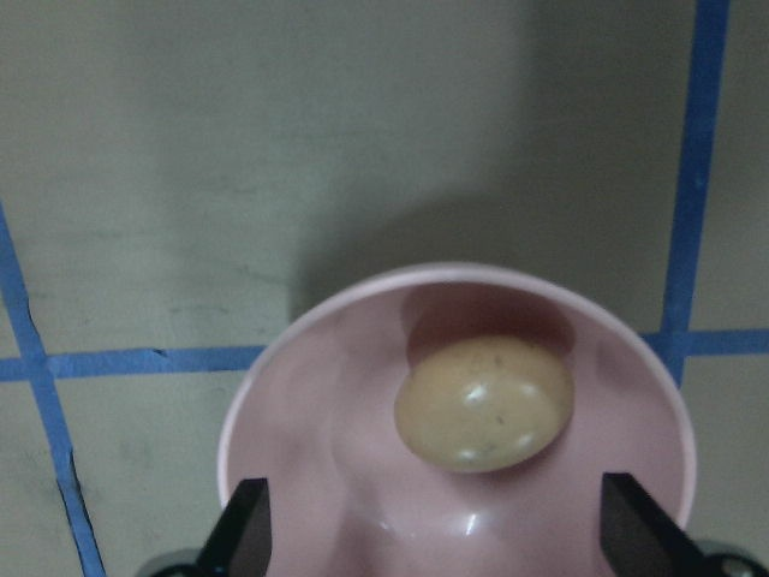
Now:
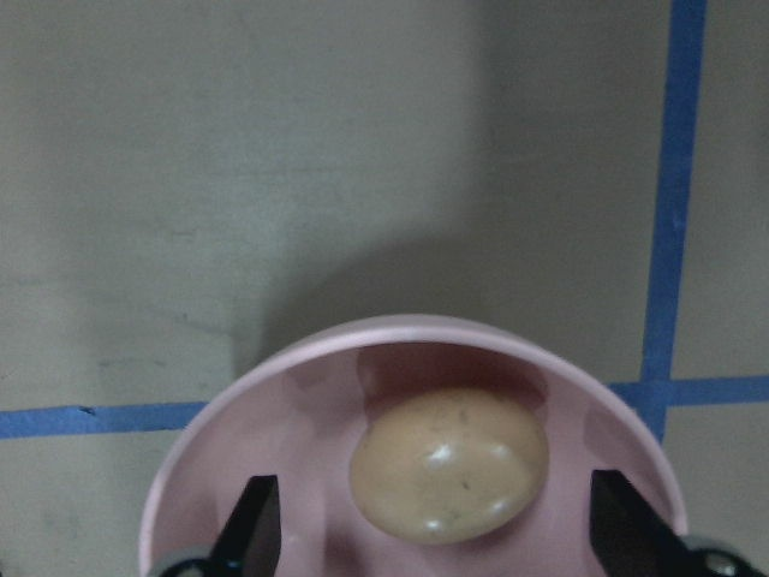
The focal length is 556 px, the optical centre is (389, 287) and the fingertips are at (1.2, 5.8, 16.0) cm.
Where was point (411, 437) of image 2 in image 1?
[451, 379]
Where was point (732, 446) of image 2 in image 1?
[746, 395]
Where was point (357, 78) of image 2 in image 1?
[403, 47]
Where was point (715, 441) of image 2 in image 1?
[730, 390]
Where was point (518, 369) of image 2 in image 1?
[548, 319]
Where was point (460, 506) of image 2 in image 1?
[495, 439]
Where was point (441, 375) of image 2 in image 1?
[478, 322]
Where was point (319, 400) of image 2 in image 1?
[366, 344]
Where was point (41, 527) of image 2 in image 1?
[118, 456]
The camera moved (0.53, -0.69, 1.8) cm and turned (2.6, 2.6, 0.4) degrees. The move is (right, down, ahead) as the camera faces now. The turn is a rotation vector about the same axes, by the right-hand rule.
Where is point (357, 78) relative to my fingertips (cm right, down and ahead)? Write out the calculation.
In image 1: (403, 47)
Lens distortion: small
Corrected for the turn = (403, 47) rotated by (-2.6, -2.6, -0.4) degrees = (376, 76)
Disparity in x = 376 - 357 = 19 px
Pixels from centre = 376 - 389 = -13 px
Depth = (focal length · move right - pixels from centre · move ahead) / disparity = (556 · 0.53 - (-13) · 1.8) / 19 = (294.68 - (-23.4)) / 19 = 318.08 / 19 = 16.7 cm
Right of the camera = (x - centre x) · depth / focal length = (357 - 389) · 16.7 / 556 = -1.0 cm
Down from the camera = (y - centre y) · depth / focal length = (78 - 287) · 16.7 / 556 = -6.3 cm
From the fingertips = (right, down, depth) - fingertips = (-1.0, -6.3, 16.7) - (1.2, 5.8, 16.0) = (-2.2, -12.1, 0.7) cm
Between the fingers? no
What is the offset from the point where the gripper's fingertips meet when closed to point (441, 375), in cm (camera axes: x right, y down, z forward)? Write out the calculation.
In image 1: (478, 322)
Lens distortion: small
Corrected for the turn = (478, 322) rotated by (-2.6, -2.6, -0.4) degrees = (453, 347)
Disparity in y = 347 - 375 = -28 px
Pixels from centre = 347 - 287 = 60 px
Depth = (focal length · move down - pixels from centre · move ahead) / disparity = (556 · (-0.69) - 60 · 1.8) / (-28) = (-383.64 - 108) / (-28) = -491.64 / (-28) = 17.6 cm
Right of the camera = (x - centre x) · depth / focal length = (441 - 389) · 17.6 / 556 = 1.6 cm
Down from the camera = (y - centre y) · depth / focal length = (375 - 287) · 17.6 / 556 = 2.8 cm
From the fingertips = (right, down, depth) - fingertips = (1.6, 2.8, 17.6) - (1.2, 5.8, 16.0) = (0.4, -3.0, 1.6) cm
Between the fingers? no
